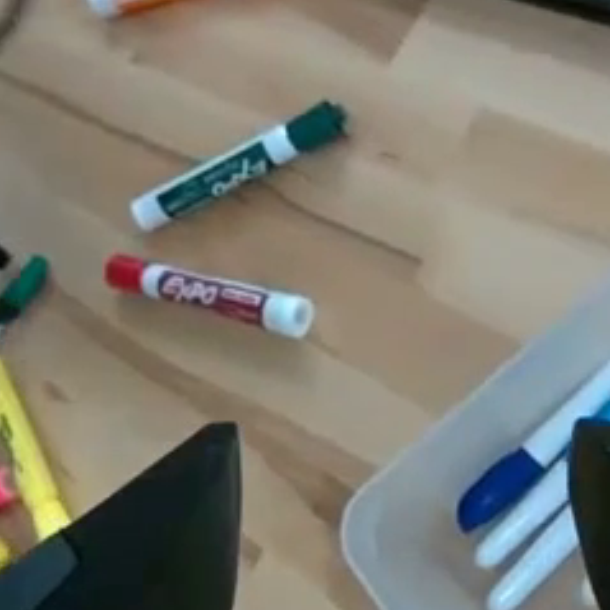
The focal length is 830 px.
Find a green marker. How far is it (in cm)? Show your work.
Position in the image: (310, 128)
Endpoints: (136, 218), (343, 113)
Apparent size = √((343 − 136)² + (218 − 113)²) = 232 px
Actual size ≈ 11.8 cm
Depth = focal length × actual size / apparent size = 830 × 11.8 / 232 = 42.2 cm
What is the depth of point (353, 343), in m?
0.370
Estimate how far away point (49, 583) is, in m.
0.066
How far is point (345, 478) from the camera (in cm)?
35.5
